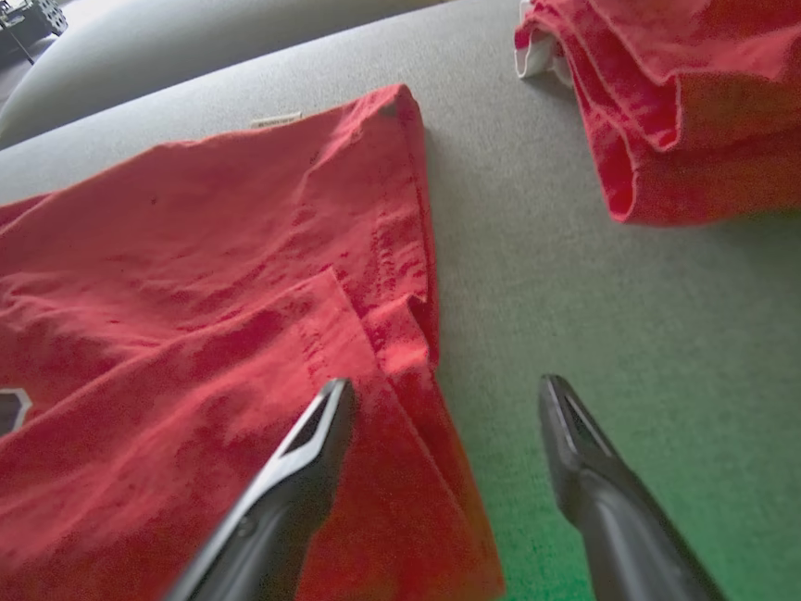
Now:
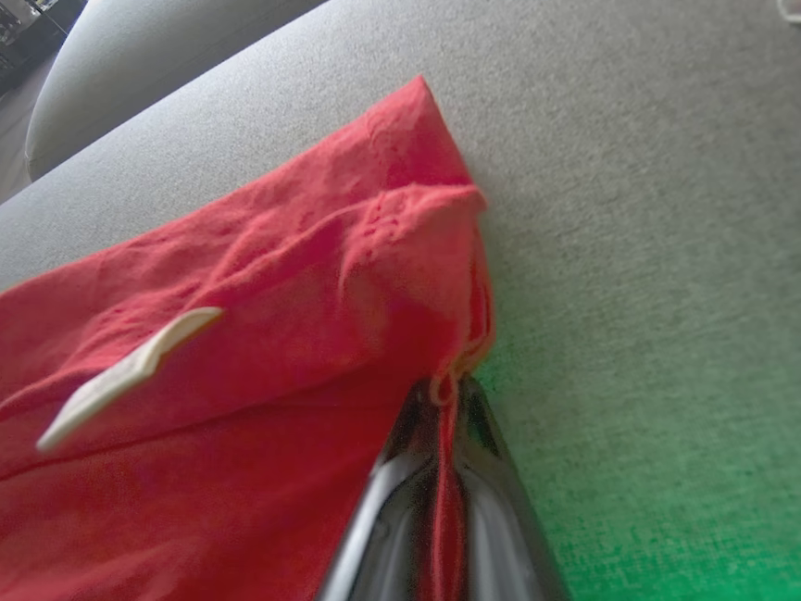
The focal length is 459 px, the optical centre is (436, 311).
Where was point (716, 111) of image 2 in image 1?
[472, 112]
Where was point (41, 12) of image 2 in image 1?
[3, 27]
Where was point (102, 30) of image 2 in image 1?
[87, 44]
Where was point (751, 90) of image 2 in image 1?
[490, 104]
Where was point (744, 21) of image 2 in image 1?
[499, 76]
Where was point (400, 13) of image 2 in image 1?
[329, 56]
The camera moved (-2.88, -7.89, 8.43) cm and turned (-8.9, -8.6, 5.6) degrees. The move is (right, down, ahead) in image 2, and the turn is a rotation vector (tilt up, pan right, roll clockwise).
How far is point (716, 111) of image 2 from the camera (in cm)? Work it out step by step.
Same point in image 1: (472, 112)
Lens distortion: small
Corrected for the turn = (472, 112) rotated by (8.9, 8.6, -5.6) degrees = (523, 8)
Shift in x = 523 − 716 = -193 px
Pixels from centre = 523 − 436 = 87 px
Depth = (focal length × move right − pixels from centre × move ahead) / shift = (459 × (-2.88) − 87 × 8.43) / (-193) = (-1321.92 − 733.41) / (-193) = -2055.33 / (-193) = 10.6 cm
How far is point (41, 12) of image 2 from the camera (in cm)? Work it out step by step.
Same point in image 1: (3, 27)
Lens distortion: too large to triangulate
Depth by eye ≈ 187.8 cm
